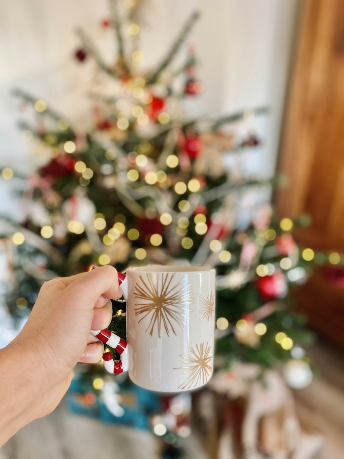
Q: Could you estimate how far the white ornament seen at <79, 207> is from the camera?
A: 36.8 inches
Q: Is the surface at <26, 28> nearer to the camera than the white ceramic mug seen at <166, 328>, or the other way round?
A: the white ceramic mug seen at <166, 328>
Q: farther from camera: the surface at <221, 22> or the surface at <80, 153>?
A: the surface at <221, 22>
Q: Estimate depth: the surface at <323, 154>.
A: 47.6 inches
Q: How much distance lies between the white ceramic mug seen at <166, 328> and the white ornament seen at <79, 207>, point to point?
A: 24.6 inches
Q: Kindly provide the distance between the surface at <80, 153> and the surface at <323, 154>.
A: 29.8 inches
